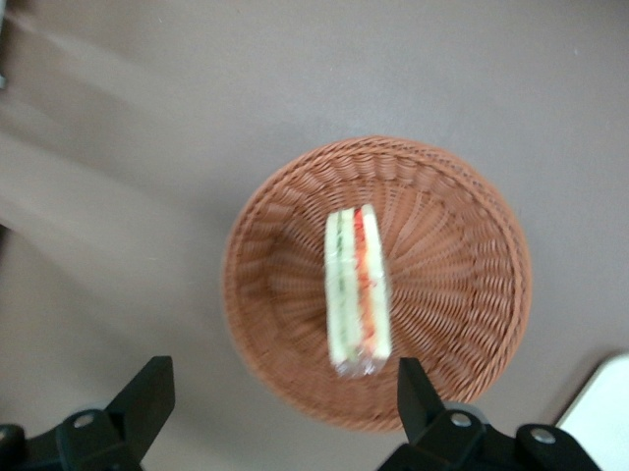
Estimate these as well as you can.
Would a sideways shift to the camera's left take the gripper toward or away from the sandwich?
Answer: away from
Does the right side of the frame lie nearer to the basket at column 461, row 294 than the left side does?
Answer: yes
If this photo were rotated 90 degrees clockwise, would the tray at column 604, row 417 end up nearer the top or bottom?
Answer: bottom
